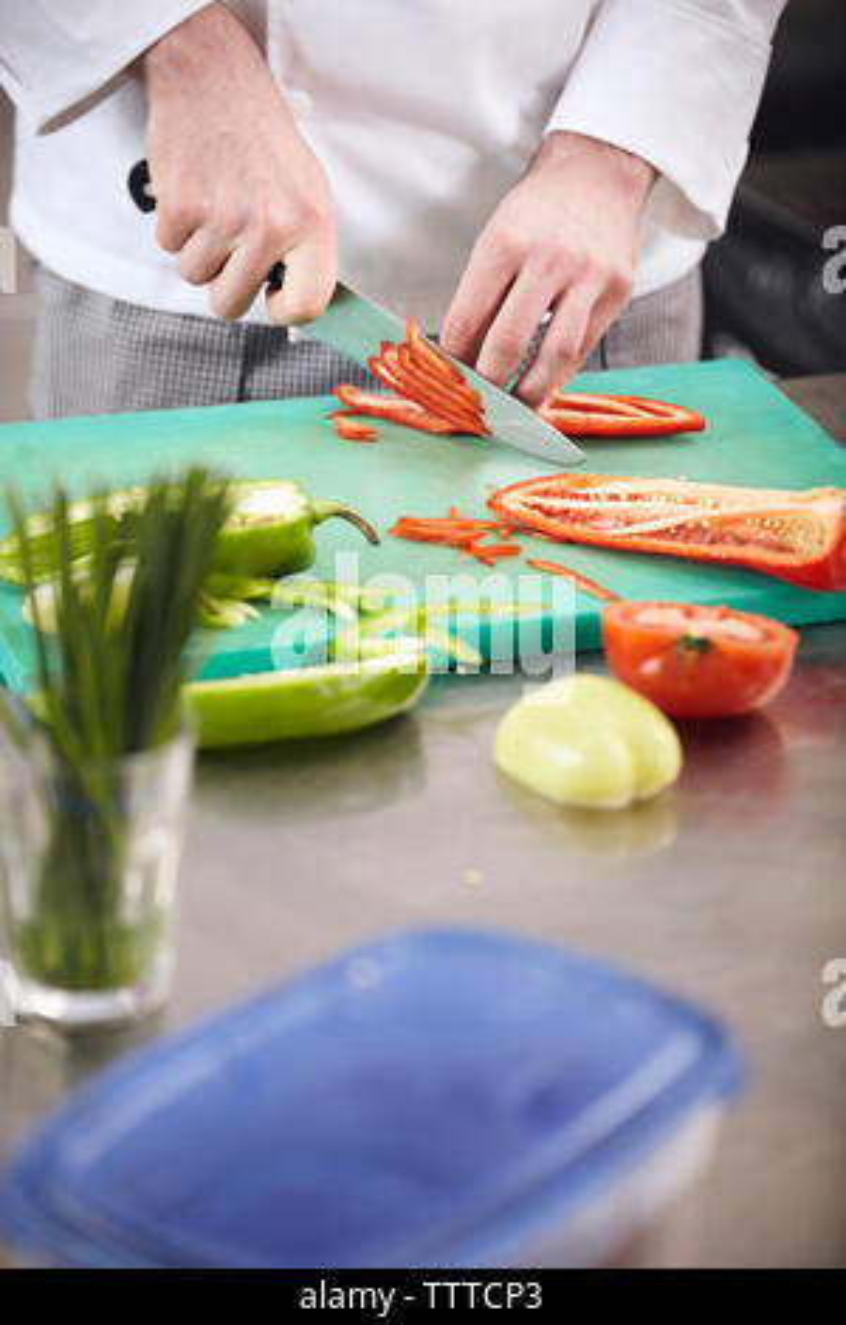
**Question:** How far into the scene is the red tomato at pixel (697, 658), counting from the camera?
**Answer:** about 1153 mm

**Question:** Range to the sliced green pepper at pixel (305, 700)?
**Answer:** about 1138 mm

**Question:** closest to cam between the spot at pixel (274, 376) and the spot at pixel (277, 1137)?
**Answer:** the spot at pixel (277, 1137)

